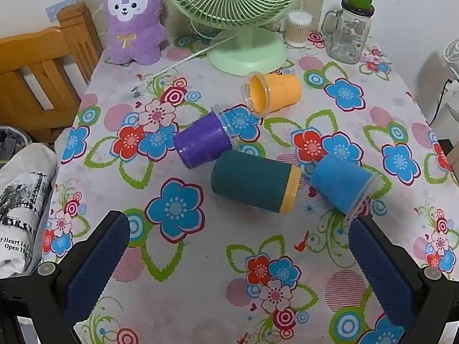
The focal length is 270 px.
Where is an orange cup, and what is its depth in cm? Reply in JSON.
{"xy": [274, 92], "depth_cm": 41.4}
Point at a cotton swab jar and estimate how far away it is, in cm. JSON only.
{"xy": [298, 29], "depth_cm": 54.9}
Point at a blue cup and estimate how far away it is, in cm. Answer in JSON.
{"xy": [343, 181], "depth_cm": 31.8}
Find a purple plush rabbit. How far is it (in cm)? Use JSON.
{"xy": [134, 13], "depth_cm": 46.7}
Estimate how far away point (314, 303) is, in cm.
27.6
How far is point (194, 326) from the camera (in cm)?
26.0
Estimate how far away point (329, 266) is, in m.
0.305
